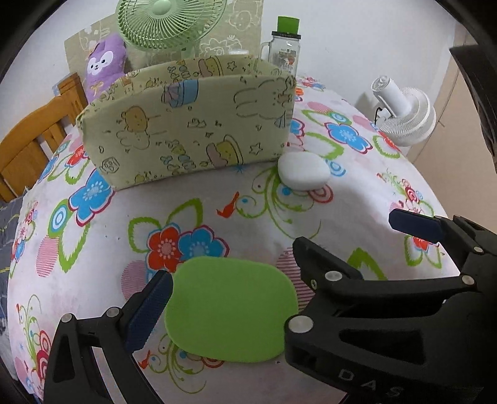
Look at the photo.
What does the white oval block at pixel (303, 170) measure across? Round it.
about 5 centimeters

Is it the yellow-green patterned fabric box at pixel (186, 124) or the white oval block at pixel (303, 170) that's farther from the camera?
the white oval block

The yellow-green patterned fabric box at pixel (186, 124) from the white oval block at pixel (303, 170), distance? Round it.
about 11 centimeters

